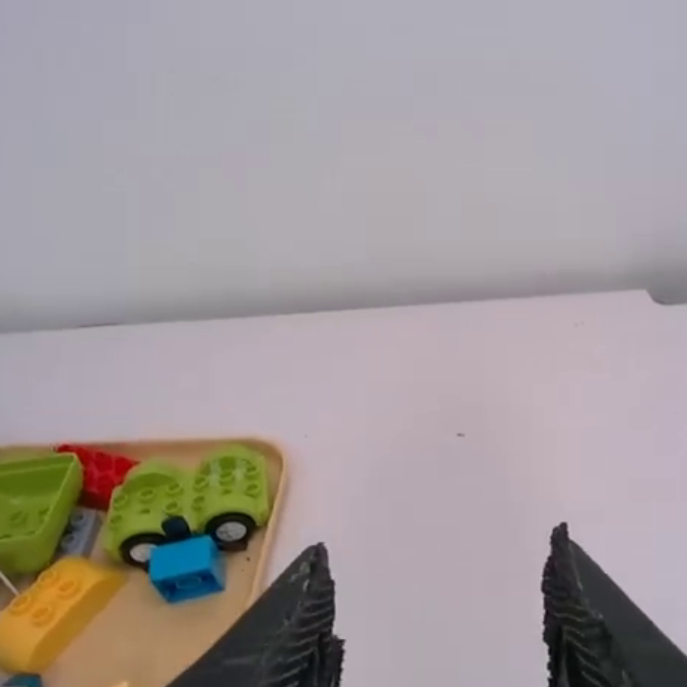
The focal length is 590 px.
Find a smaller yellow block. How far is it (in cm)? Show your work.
Pixel: (51, 611)
Edges: (27, 589), (76, 635)
Span in pixels = √((76 − 27)² + (635 − 589)²) = 67 px
True span ≈ 3.5 cm
Distance = focal length × true span / span in pixels = 590 × 3.5 / 67 = 30.8 cm
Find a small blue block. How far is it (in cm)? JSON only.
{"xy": [188, 569], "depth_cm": 30.9}
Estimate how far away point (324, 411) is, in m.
0.443
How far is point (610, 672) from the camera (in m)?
0.063
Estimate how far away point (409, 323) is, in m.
0.529
